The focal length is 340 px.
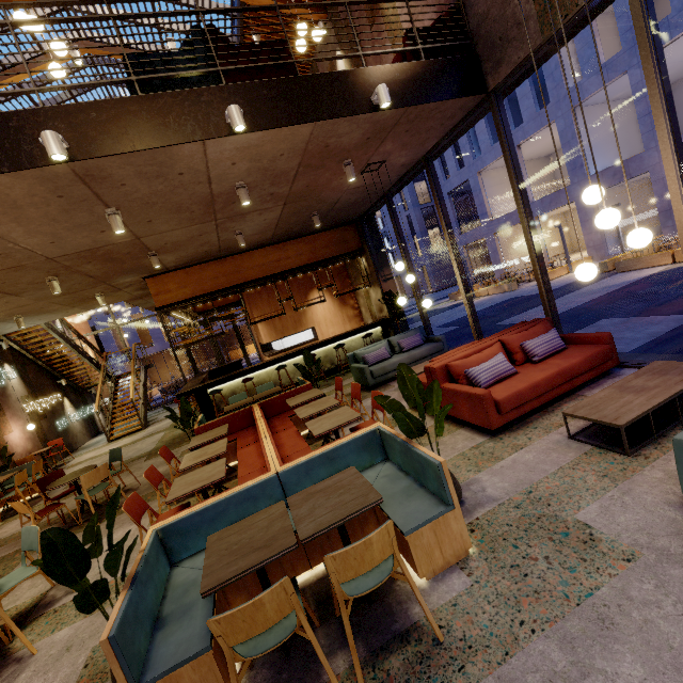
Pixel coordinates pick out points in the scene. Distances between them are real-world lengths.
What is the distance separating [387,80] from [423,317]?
5.83 meters

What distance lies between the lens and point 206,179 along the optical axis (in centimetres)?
522

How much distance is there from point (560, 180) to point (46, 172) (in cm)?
3606

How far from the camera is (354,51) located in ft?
27.2

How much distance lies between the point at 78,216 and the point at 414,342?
7177mm

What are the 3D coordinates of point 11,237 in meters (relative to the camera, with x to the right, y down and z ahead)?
(-4.84, -1.52, 5.00)

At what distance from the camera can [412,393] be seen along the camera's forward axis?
3393 mm

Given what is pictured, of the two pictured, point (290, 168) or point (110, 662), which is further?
point (290, 168)

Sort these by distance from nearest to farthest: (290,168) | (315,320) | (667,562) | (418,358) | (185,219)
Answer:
1. (667,562)
2. (290,168)
3. (185,219)
4. (418,358)
5. (315,320)

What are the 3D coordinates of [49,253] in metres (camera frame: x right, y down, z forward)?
(-5.11, -1.54, 5.98)

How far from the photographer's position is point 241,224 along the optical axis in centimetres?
788

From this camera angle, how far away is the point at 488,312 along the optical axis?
1599 centimetres

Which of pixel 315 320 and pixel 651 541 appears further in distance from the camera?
pixel 315 320

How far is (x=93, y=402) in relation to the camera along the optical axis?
16.3 m

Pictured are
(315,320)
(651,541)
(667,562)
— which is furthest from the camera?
(315,320)

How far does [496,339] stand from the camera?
5363 millimetres

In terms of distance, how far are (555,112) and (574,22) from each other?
21542mm

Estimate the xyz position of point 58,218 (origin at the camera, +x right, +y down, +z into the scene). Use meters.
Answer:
(-4.06, -1.77, 4.90)

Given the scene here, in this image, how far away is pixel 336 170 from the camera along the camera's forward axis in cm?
654

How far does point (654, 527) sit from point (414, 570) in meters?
1.72

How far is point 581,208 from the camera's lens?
21.1 m

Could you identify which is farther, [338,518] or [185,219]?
[185,219]

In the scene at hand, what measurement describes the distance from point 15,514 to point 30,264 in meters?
5.74
